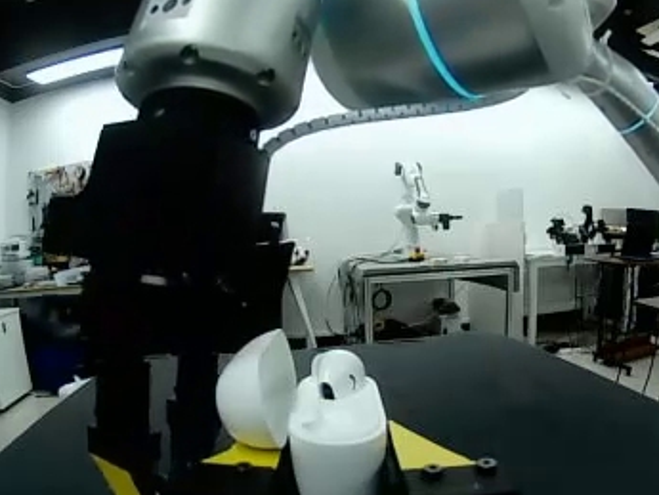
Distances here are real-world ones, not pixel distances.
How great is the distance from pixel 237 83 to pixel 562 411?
1.334ft

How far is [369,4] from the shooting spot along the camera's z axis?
0.187 meters

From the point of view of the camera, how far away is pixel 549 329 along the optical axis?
10.741ft

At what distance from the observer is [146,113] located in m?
0.159

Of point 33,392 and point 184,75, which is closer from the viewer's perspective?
point 184,75

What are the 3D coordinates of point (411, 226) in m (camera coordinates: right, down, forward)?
(0.563, -0.148, 2.735)

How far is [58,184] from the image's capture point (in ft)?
9.644

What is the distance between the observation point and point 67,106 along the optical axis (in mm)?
2958

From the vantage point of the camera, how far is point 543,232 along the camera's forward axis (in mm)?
3213

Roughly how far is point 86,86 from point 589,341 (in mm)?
4940

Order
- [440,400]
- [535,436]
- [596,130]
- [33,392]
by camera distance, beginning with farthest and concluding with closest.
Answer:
[596,130] → [33,392] → [440,400] → [535,436]

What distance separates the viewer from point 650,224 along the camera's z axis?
3191 mm

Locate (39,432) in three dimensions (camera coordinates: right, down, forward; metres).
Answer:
(-0.323, 0.195, 0.323)

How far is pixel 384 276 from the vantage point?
7.351ft

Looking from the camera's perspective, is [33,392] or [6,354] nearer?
[6,354]

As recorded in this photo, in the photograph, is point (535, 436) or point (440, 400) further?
point (440, 400)

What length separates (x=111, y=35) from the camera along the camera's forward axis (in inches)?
111.06

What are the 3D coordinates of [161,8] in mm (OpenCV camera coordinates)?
(-74, -106, 144)

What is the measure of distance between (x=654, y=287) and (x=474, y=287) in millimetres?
1609

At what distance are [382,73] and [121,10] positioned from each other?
356.0 cm

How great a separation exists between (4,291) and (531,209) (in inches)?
172.01

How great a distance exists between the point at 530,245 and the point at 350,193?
1625mm

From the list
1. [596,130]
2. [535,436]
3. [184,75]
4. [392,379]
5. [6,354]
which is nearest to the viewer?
[184,75]
